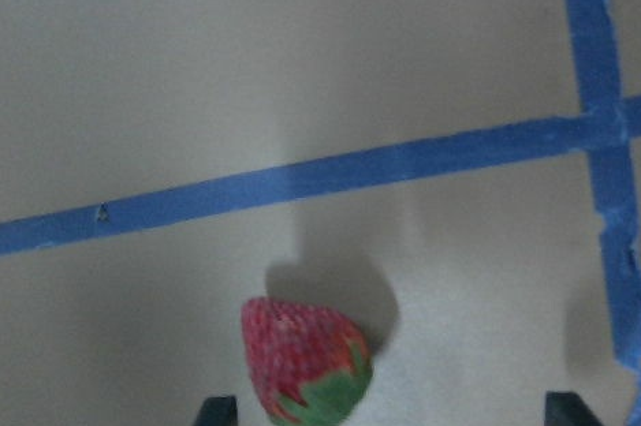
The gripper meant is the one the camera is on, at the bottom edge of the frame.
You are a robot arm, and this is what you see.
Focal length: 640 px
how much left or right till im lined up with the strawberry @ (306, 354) left by 2.0 centimeters
